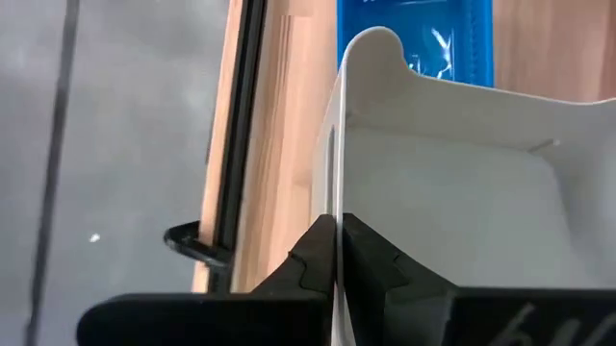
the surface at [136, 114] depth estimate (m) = 1.38
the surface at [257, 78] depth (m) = 0.34
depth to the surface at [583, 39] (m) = 0.28
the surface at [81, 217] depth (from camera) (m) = 1.43
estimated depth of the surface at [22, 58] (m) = 1.53
